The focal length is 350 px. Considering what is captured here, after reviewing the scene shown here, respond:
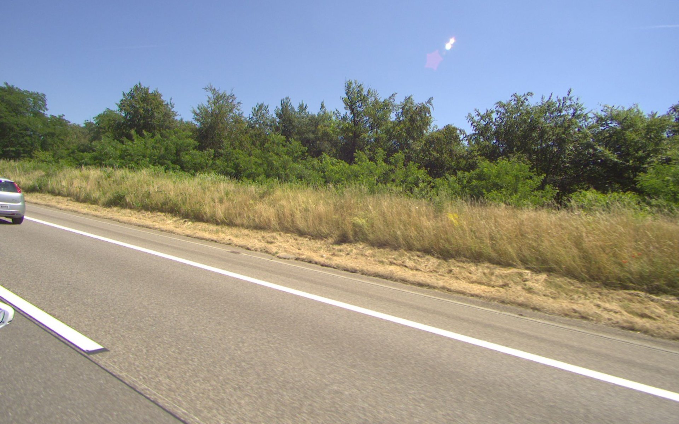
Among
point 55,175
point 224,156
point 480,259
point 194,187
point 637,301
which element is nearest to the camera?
point 637,301

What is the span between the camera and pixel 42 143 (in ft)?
237

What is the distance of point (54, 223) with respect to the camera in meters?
13.8

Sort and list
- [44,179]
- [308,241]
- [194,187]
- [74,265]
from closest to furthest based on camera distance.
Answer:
[74,265] < [308,241] < [194,187] < [44,179]

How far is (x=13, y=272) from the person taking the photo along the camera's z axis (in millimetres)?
5638

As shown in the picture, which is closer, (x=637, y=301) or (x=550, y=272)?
(x=637, y=301)

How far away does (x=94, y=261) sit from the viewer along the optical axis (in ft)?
24.1

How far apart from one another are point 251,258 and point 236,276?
299 cm

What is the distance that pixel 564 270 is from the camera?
32.4 ft

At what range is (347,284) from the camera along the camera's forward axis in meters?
8.73

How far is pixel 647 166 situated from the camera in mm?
24737

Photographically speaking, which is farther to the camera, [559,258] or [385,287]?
[559,258]

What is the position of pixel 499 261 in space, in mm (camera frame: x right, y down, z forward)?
(4845, 1173, 10652)

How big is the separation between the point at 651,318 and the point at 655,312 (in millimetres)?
330

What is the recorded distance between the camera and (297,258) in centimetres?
1189

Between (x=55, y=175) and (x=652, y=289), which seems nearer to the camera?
(x=652, y=289)

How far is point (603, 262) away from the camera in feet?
31.3

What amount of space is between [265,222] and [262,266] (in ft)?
20.1

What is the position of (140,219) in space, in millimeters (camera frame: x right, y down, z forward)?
(-10568, -84, 18409)

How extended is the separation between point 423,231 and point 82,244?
10296 millimetres

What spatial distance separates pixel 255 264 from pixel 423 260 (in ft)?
17.3

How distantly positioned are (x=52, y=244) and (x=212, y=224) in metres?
8.39

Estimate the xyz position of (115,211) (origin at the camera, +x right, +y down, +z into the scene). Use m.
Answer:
(-13.43, -0.60, 20.82)
